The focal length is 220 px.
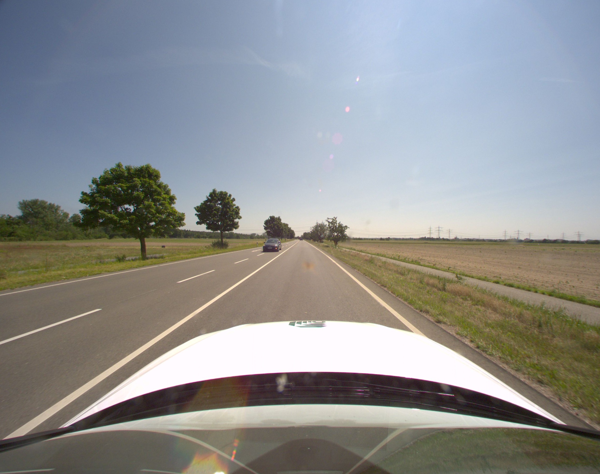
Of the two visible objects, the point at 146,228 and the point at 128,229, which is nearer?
the point at 128,229

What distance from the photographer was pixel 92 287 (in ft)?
24.2

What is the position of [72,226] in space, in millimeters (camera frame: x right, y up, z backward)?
(-14017, 574, -13592)

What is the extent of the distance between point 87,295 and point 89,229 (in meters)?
12.5

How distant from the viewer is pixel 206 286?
7.21 m

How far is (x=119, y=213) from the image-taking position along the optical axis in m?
15.7

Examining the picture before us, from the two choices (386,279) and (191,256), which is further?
(191,256)

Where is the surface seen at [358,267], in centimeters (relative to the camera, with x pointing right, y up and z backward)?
(265, -152, -1089)

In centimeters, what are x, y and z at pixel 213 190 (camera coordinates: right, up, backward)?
(-1270, 630, -3143)

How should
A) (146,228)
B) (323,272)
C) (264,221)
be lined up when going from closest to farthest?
(323,272) → (146,228) → (264,221)

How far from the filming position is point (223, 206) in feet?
104

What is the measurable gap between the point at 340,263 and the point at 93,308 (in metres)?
10.5

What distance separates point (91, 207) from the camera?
14.4 meters

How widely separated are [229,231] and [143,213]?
16.4 m

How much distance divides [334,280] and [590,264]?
3340 cm

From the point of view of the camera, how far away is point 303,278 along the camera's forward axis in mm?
8391

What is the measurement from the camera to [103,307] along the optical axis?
5.07 metres

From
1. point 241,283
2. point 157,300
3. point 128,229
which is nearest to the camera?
point 157,300

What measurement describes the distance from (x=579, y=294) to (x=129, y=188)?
2672 cm

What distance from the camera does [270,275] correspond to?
358 inches

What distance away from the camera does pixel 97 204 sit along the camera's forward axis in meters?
14.8

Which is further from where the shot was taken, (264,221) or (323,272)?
(264,221)

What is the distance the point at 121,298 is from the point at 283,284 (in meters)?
4.30
